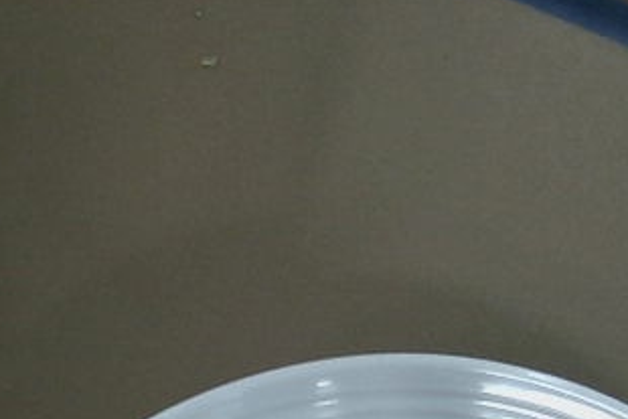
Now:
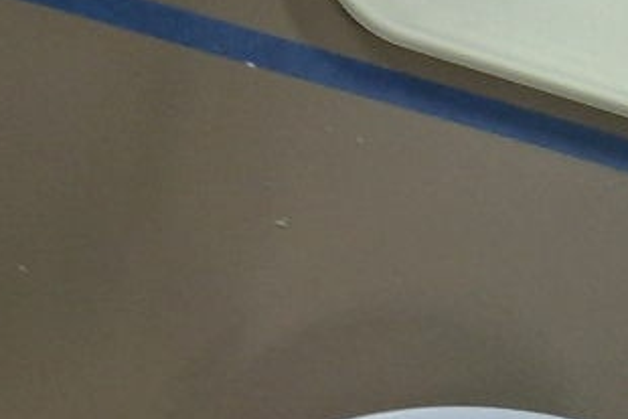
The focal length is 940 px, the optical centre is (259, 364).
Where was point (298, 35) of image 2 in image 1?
out of view
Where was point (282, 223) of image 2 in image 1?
[212, 65]
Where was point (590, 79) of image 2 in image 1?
out of view
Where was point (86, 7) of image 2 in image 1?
out of view
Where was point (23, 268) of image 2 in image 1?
out of view
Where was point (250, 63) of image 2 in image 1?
out of view
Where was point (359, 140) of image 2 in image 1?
out of view
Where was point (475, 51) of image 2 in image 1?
out of view
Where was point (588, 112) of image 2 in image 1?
out of view
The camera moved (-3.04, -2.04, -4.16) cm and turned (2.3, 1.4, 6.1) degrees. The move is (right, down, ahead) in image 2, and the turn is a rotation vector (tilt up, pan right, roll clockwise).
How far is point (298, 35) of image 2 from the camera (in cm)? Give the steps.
Same point in image 1: out of view, so can't triangulate
Depth by eye ≈ 27.1 cm
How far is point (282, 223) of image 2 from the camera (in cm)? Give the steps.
Same point in image 1: (212, 65)
Lens distortion: small
Without the rotation = (212, 65) rotated by (-2.3, -1.4, -6.1) degrees = (160, 113)
Parallax in x = 160 - 282 = -122 px
Pixels from centre = 160 - 259 = -99 px
Depth = (focal length × move right - pixels from centre × move ahead) / parallax = (940 × (-3.04) - (-99) × (-4.16)) / (-122) = (-2857.6 - 411.84) / (-122) = -3269.44 / (-122) = 26.8 cm
